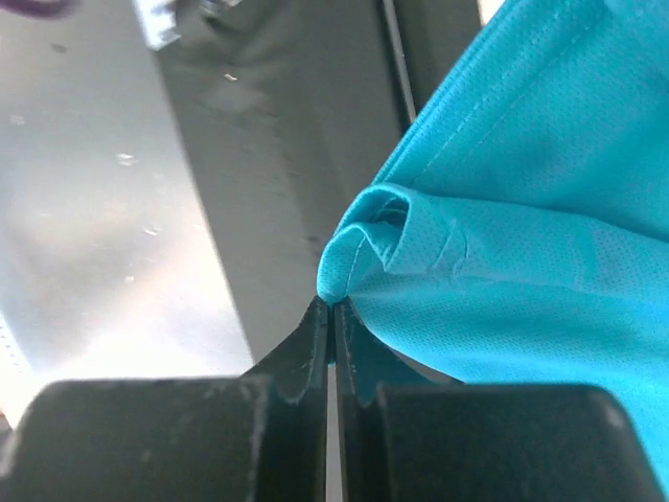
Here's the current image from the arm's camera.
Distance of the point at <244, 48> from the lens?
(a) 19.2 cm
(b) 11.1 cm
a
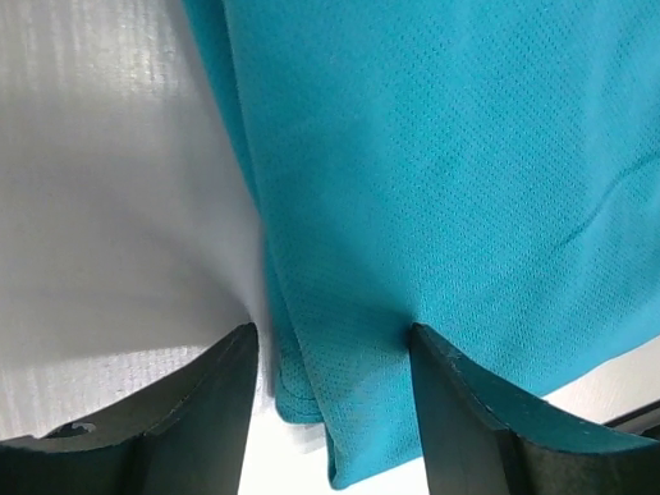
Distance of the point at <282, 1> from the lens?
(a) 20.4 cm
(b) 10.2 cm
b
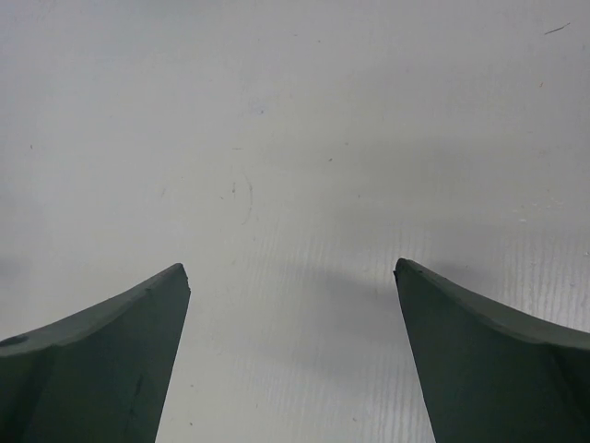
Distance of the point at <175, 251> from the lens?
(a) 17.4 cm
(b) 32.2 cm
b
